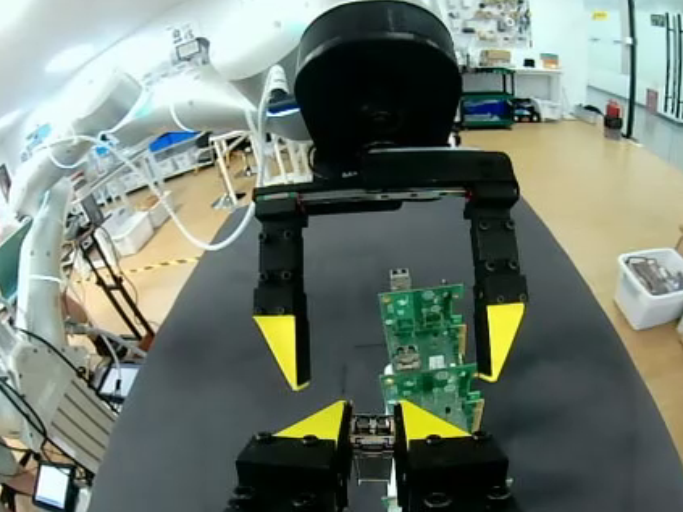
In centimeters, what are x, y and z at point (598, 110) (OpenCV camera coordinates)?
(320.2, -199.6, 319.5)

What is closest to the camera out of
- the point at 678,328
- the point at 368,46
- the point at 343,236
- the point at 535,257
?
the point at 368,46

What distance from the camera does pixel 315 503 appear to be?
0.06 meters

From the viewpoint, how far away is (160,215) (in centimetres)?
305.5

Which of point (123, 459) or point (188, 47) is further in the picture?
point (188, 47)

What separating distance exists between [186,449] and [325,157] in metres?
0.36

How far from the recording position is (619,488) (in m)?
0.17

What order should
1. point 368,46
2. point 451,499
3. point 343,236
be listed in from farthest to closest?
point 343,236 > point 368,46 > point 451,499

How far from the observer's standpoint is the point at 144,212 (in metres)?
2.91

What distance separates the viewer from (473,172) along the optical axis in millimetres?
157

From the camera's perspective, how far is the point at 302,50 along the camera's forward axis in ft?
0.38

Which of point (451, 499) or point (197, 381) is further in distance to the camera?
point (197, 381)

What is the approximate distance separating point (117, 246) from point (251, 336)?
9.772 feet

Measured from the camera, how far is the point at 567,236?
1.65 meters

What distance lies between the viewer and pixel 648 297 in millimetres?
927

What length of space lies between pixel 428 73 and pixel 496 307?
10.4 cm

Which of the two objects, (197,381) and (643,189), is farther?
(643,189)

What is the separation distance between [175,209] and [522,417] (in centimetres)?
371.0

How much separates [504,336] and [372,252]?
43.4 centimetres

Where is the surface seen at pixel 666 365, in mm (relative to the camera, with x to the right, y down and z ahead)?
(1262, 412, 830)

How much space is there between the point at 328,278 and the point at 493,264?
0.40 m

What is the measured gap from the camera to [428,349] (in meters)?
0.28

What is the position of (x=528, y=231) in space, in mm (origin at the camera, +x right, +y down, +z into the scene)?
(315, -46, 517)
